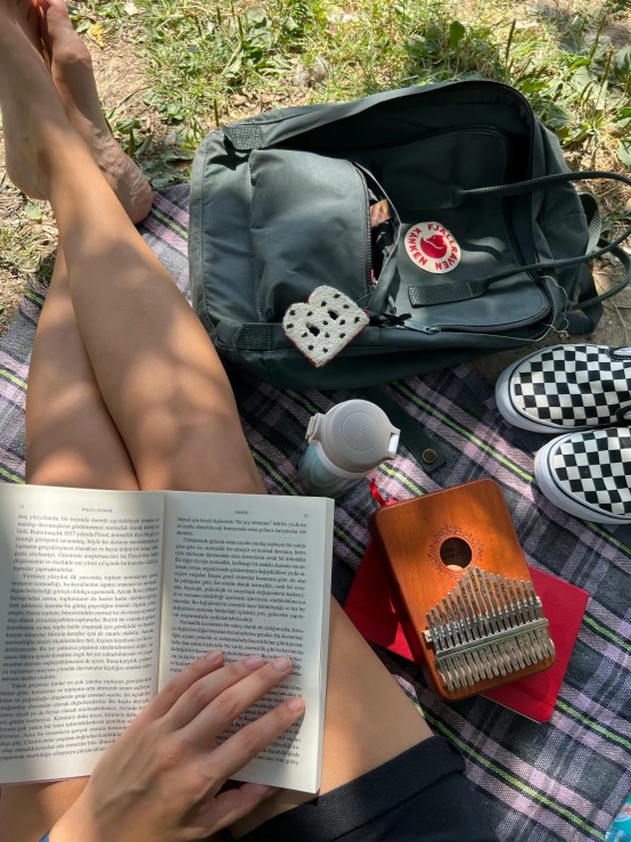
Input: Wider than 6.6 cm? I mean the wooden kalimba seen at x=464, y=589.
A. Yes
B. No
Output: A. Yes
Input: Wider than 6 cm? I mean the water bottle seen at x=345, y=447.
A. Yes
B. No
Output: A. Yes
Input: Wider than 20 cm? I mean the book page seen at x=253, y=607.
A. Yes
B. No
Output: B. No
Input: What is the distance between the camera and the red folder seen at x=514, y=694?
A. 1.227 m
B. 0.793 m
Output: B. 0.793 m
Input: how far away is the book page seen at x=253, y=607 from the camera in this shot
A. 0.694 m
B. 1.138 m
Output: A. 0.694 m
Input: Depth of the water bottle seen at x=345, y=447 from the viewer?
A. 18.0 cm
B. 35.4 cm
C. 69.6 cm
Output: C. 69.6 cm
